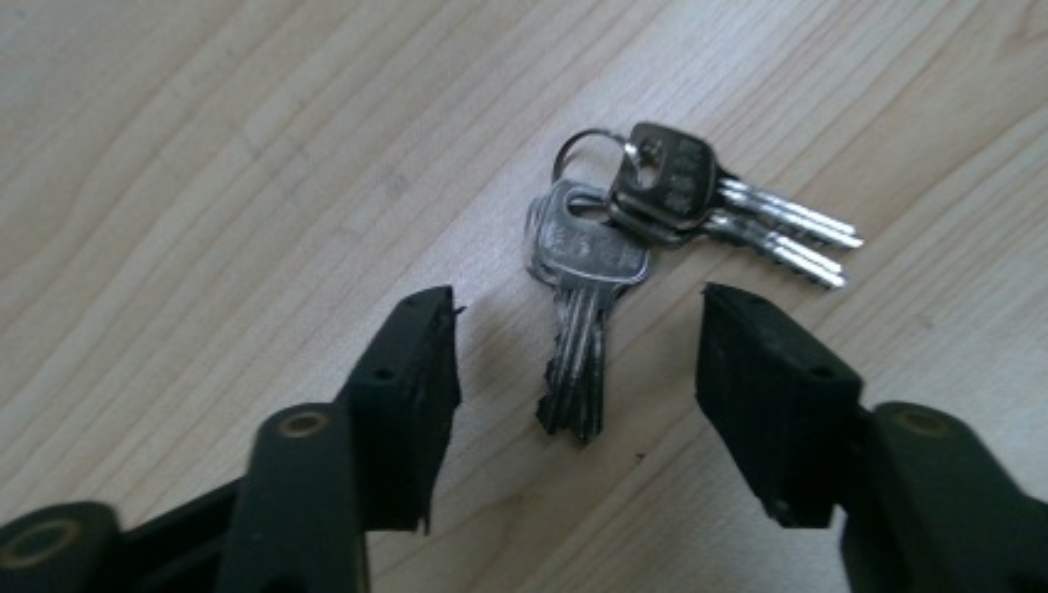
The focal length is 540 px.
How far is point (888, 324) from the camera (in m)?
0.11
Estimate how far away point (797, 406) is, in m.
0.07
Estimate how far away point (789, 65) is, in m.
0.11
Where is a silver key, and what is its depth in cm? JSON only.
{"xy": [587, 260], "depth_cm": 11.2}
